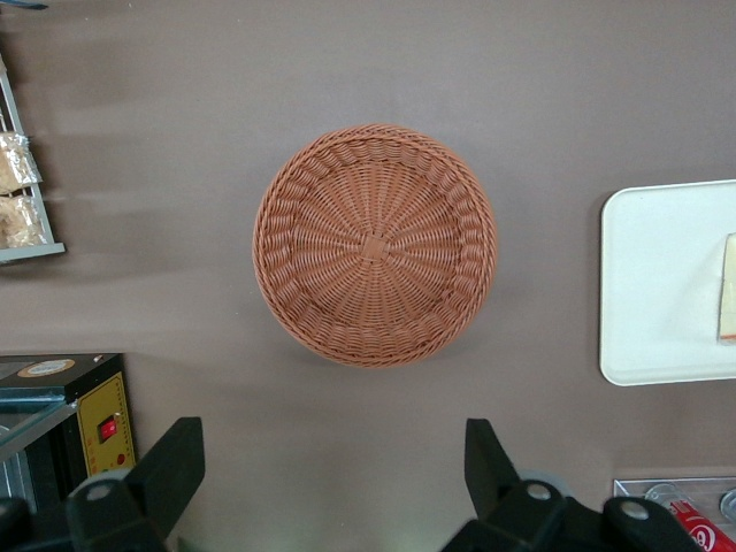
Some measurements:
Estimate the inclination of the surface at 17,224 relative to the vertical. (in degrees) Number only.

77

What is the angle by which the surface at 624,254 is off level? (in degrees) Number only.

1

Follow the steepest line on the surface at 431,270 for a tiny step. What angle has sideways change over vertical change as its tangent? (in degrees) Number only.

89

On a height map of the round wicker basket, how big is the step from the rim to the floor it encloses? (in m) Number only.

0.045

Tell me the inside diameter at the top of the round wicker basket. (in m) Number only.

0.274

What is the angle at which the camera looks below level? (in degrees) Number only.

80

